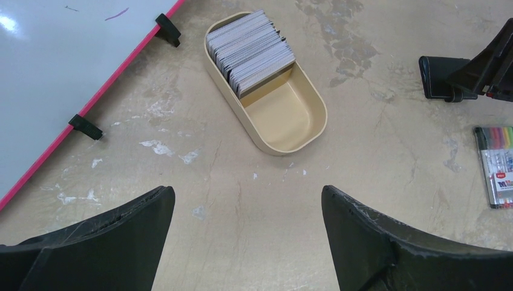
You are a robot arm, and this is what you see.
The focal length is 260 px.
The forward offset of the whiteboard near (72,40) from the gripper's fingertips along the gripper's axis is 173mm.
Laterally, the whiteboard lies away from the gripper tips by 182mm to the left.
